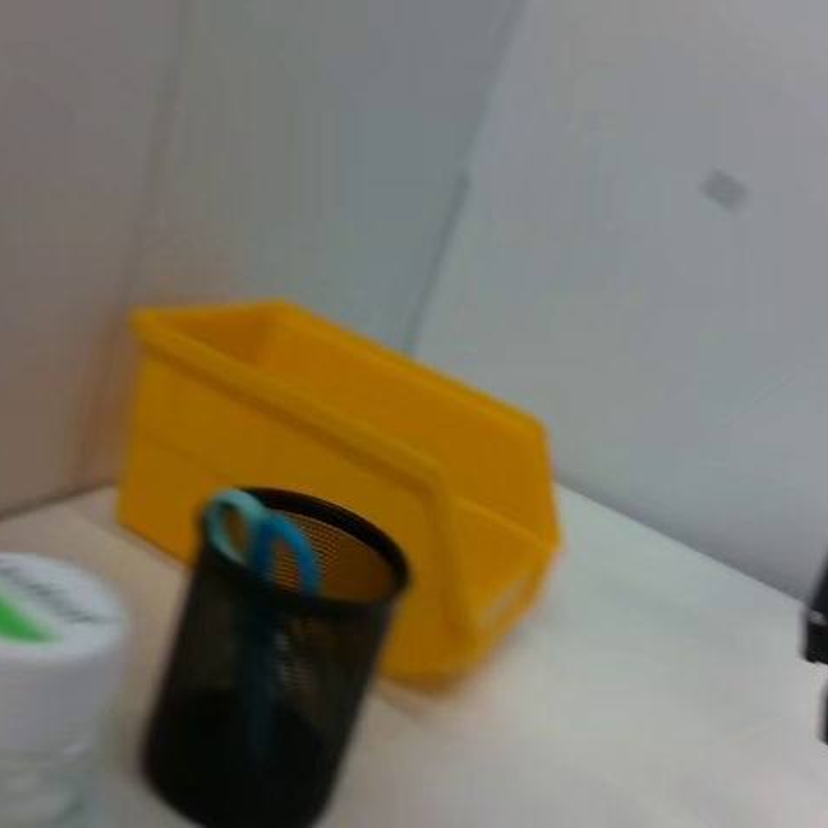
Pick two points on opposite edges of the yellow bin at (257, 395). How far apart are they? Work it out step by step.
Physical span ≈ 23.9 cm
Edge pixels: (137, 394), (540, 583)
Span in pixels = √((540 - 137)² + (583 - 394)²) = 445 px
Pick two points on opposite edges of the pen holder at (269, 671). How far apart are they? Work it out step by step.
Physical span ≈ 7.2 cm
Edge pixels: (177, 631), (361, 699)
Span in pixels = √((361 - 177)² + (699 - 631)²) = 196 px
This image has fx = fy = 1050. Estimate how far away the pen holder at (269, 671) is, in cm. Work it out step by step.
Distance = focal length · physical span / span in pixels = 1050 · 7.2 / 196 = 38.6 cm
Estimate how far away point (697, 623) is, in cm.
70.0
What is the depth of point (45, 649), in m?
0.158
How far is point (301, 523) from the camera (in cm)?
42.8
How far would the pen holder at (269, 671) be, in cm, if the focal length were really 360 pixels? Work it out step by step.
Distance = focal length · physical span / span in pixels = 360 · 7.2 / 196 = 13.2 cm
